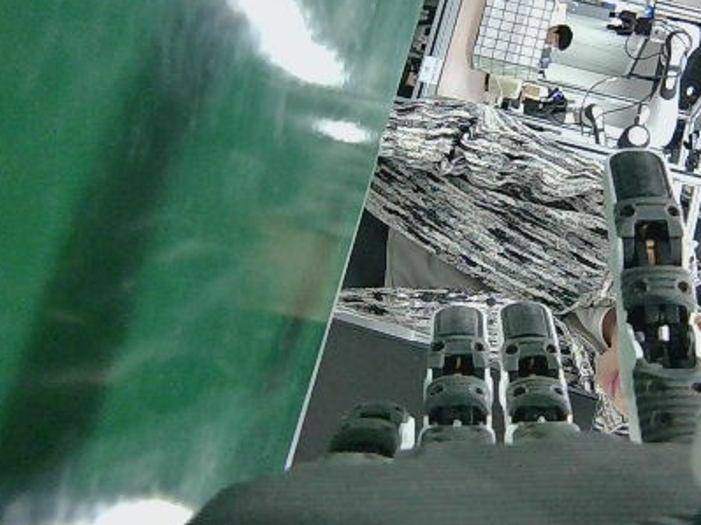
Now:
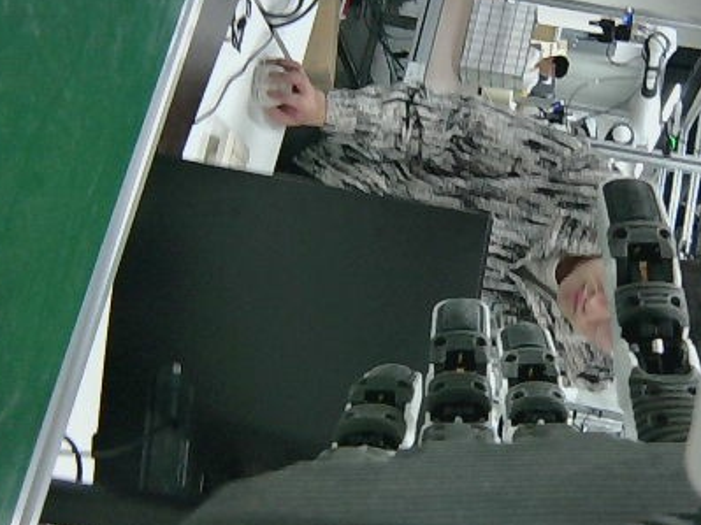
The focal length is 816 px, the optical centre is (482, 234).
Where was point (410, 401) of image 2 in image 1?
moved
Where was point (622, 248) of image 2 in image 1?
moved
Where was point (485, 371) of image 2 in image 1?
moved
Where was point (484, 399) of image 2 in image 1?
moved
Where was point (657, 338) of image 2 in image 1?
moved
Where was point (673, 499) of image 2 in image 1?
on the gripper
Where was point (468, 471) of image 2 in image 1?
on the gripper
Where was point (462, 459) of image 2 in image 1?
on the gripper
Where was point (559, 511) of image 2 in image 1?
on the gripper
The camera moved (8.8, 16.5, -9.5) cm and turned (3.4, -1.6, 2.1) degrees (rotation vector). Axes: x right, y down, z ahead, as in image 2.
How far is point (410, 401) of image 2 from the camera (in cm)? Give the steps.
Match in image 1: it moved, so can't triangulate
Estimated depth ~ 21.2 cm
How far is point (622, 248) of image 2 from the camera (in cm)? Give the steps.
Match in image 1: it moved, so can't triangulate
Estimated depth ~ 21.3 cm
